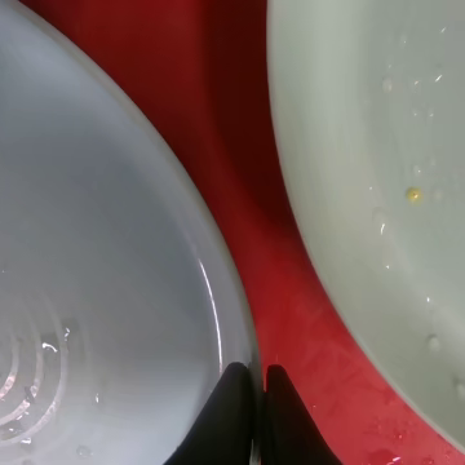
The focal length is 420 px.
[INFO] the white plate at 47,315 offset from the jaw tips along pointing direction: 2 cm
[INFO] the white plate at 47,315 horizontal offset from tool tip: left: 6 cm
